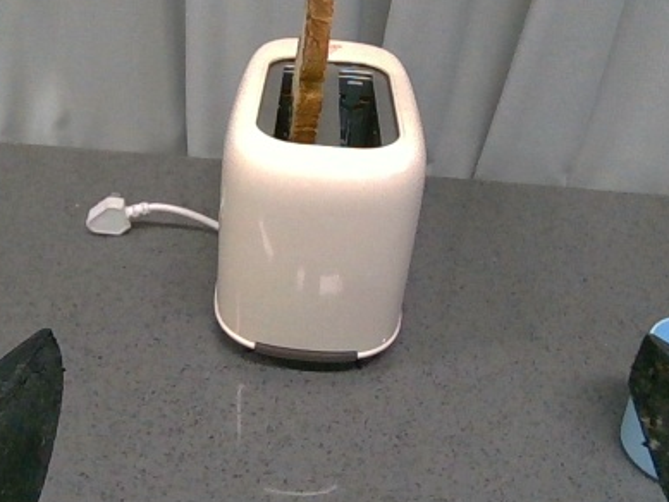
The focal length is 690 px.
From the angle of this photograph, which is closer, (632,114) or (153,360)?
(153,360)

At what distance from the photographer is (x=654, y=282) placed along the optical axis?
24.48 inches

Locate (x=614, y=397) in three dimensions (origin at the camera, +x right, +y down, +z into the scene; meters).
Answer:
(0.194, 0.102, 0.498)

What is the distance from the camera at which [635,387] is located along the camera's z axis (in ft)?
0.34

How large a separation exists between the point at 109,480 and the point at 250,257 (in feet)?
0.52

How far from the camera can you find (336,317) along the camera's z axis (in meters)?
0.46

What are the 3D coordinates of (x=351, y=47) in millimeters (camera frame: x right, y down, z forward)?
(13, -166, 556)

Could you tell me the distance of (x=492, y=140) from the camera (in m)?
0.70

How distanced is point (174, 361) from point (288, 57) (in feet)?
0.80

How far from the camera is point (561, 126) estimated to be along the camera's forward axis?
27.39 inches

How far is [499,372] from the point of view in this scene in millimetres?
507

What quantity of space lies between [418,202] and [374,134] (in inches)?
2.35

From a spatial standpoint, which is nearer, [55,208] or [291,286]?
[291,286]

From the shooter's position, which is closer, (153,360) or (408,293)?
(153,360)

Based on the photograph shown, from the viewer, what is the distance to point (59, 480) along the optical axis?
39.0 centimetres

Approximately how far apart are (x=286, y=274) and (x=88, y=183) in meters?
0.32

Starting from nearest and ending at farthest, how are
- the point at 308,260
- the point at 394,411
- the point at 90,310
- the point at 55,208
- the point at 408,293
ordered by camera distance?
the point at 308,260 → the point at 394,411 → the point at 90,310 → the point at 408,293 → the point at 55,208

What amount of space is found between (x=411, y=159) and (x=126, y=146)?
417 mm

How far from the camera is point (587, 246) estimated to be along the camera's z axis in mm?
658

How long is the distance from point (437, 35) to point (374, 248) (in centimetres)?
30.3

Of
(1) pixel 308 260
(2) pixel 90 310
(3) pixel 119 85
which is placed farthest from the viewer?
(3) pixel 119 85

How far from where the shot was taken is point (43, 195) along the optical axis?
2.085 feet

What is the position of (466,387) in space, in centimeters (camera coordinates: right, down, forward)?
(9.1, 9.5, 49.0)
